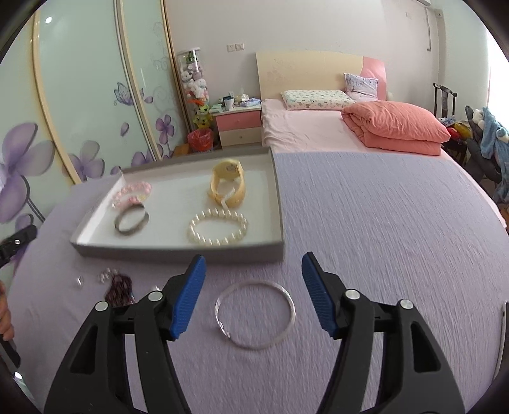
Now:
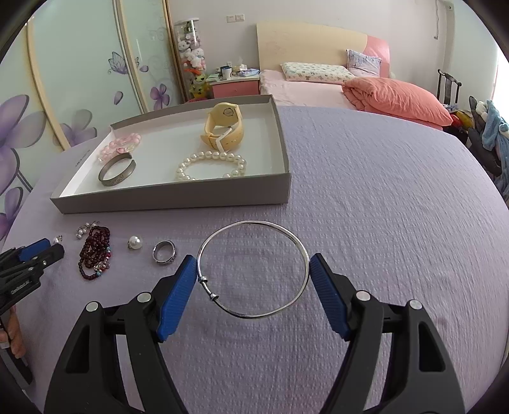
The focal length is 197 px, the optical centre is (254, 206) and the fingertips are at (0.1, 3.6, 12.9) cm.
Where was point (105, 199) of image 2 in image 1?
[124, 251]
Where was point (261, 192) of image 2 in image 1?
[260, 255]
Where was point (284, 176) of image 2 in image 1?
[279, 244]
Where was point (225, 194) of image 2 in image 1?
[230, 256]
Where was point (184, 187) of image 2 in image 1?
[196, 251]
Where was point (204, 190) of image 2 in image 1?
[213, 254]
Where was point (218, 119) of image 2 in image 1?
[222, 174]
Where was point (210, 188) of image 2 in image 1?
[218, 252]
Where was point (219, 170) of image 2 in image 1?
[225, 228]
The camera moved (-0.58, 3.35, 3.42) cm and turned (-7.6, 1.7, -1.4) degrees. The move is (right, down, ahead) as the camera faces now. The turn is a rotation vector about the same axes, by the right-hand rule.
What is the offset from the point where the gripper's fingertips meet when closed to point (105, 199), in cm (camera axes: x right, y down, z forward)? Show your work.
In image 1: (124, 251)
Lens distortion: too large to triangulate
Depth ≈ 16.3 cm
Right of the camera ≈ -15.6 cm
Down from the camera ≈ -0.8 cm
Offset = (right, down, depth) − fingertips = (-15.6, -0.8, 16.3) − (0.1, 3.6, 12.9) = (-15.7, -4.4, 3.4) cm
Between the fingers? no
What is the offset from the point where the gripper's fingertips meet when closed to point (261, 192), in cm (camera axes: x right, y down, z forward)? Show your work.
In image 1: (260, 255)
Lens distortion: small
With the camera's turn undone = (260, 255) rotated by (7.6, -1.7, 1.4) degrees = (253, 228)
Shift in y = 228 − 192 = 36 px
Pixels from centre = 228 − 206 = 22 px
Depth = (focal length × move down − pixels from centre × move ahead) ÷ shift = (197 × 3.35 − 22 × 3.42) ÷ 36 = (659.95 − 75.24) ÷ 36 = 584.71 ÷ 36 = 16.2 cm
Right of the camera = (x − centre x) × depth ÷ focal length = (261 − 254) × 16.2 ÷ 197 = 0.6 cm
Down from the camera = (y − centre y) × depth ÷ focal length = (192 − 206) × 16.2 ÷ 197 = -1.2 cm
Offset = (right, down, depth) − fingertips = (0.6, -1.2, 16.2) − (0.1, 3.6, 12.9) = (0.5, -4.8, 3.3) cm
Between the fingers? no
